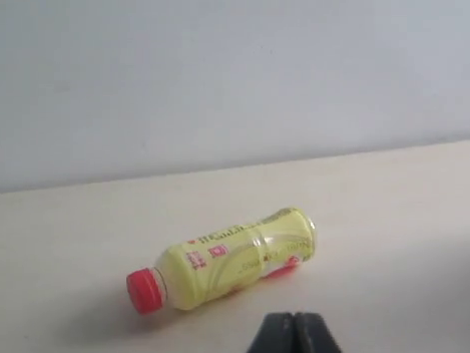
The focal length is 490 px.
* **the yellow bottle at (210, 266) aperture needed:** 0.063 meters
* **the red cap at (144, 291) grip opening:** 0.029 meters
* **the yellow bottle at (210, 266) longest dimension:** 0.201 meters
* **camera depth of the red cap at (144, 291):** 0.451 meters
